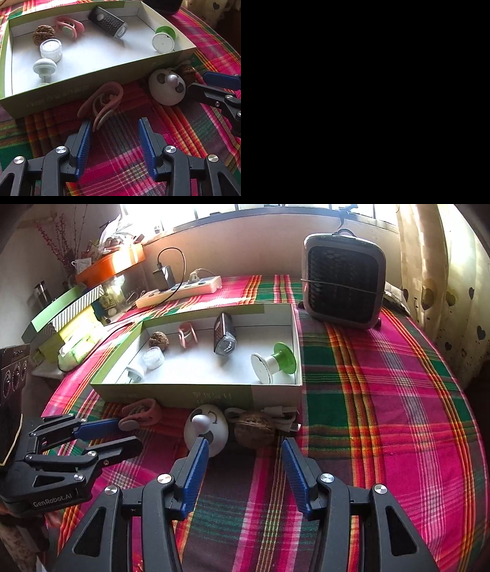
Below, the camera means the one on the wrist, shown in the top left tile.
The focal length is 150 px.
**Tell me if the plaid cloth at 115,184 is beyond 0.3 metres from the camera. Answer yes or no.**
no

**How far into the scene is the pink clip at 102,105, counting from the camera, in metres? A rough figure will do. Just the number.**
0.13

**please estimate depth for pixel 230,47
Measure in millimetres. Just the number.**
307

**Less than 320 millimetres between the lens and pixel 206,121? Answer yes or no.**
yes

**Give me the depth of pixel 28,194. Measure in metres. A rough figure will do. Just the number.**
0.05

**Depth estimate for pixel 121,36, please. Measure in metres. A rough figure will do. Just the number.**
0.20

